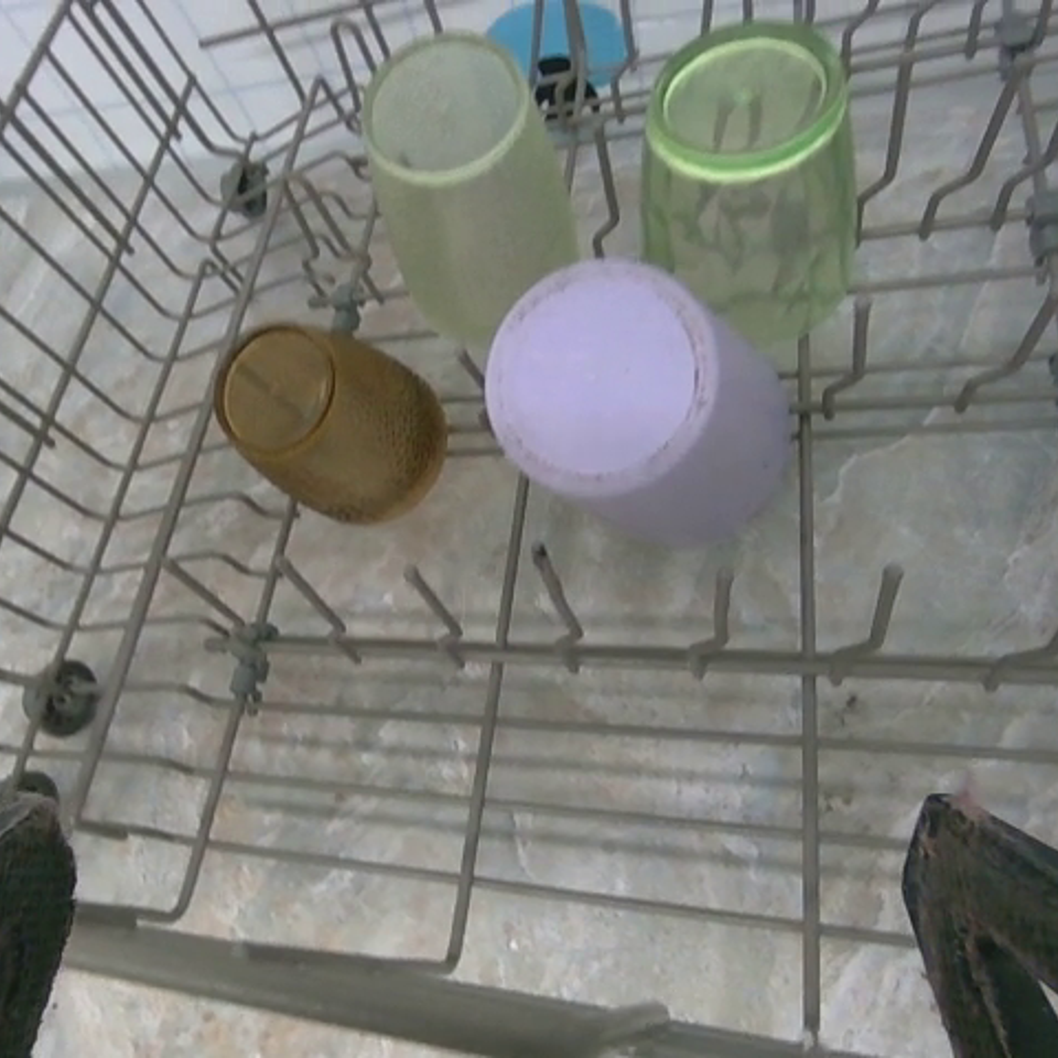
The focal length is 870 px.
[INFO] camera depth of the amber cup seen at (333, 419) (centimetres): 30.2
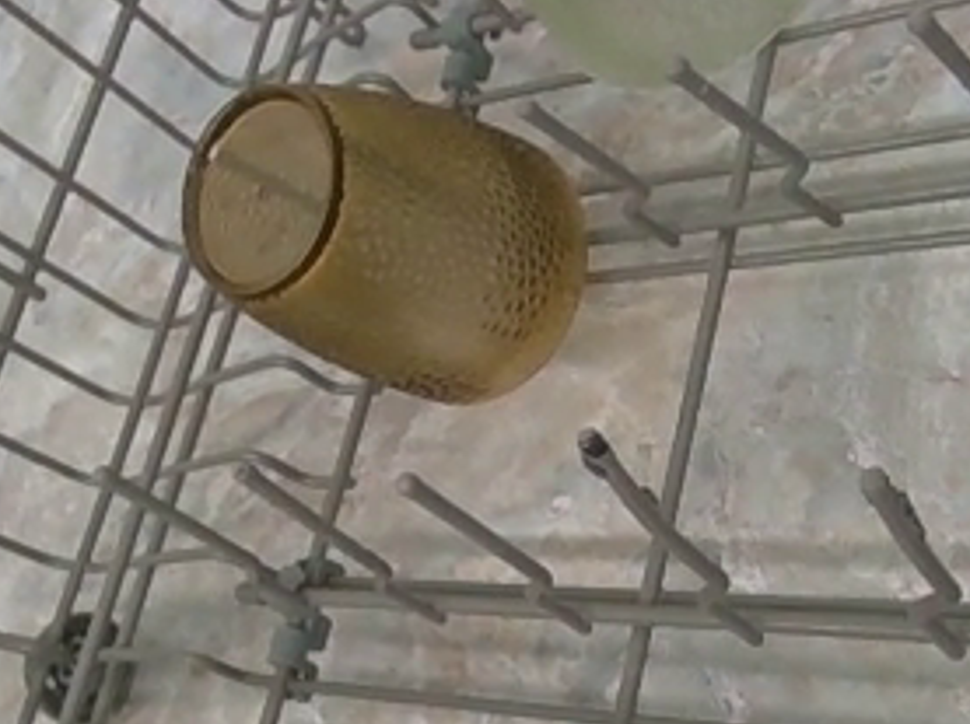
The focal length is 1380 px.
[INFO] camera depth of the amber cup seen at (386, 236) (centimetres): 29.7
